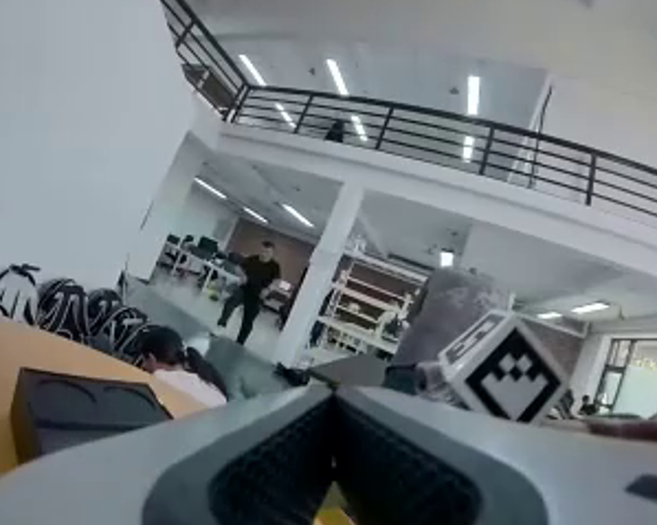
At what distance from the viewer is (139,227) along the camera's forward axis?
280.9 centimetres

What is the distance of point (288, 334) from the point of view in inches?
170.43

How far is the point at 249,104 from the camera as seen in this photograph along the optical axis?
5.848 metres

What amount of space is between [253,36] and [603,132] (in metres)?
7.357

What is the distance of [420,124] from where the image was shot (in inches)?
195.96

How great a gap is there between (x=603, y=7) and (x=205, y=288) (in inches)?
377.62

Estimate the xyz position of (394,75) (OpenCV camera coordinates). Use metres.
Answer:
(1.455, -4.079, 6.475)

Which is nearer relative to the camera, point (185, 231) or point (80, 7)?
point (80, 7)

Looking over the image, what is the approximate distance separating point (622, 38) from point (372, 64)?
499.7 cm

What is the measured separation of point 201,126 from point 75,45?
141.57 inches

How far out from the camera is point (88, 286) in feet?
7.958

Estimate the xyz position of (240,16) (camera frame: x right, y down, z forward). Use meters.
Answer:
(-2.099, -5.684, 6.340)

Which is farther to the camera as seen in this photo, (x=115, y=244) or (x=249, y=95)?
(x=249, y=95)

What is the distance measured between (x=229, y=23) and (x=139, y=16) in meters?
5.921

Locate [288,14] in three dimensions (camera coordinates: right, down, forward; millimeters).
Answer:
(-882, -5315, 5929)

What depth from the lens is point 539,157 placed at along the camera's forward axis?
455.2cm

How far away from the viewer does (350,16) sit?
551.4cm

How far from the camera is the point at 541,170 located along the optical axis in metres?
4.568

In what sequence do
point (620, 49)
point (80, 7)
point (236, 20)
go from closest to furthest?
point (80, 7), point (620, 49), point (236, 20)

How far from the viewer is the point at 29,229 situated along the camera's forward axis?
179.4 cm

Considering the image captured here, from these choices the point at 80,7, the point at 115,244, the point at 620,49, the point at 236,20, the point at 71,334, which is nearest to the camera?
the point at 80,7

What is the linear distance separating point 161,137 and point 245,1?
610.3cm
